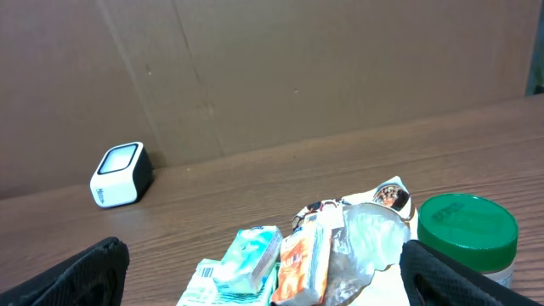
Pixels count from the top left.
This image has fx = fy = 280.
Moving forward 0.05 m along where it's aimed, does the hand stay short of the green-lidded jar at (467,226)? yes
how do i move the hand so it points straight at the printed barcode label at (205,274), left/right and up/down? left by 0.074 m, down by 0.187 m
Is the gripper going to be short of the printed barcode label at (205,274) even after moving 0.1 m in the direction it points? yes
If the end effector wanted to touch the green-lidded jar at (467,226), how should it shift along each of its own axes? right by 0.137 m, down by 0.054 m, forward by 0.080 m
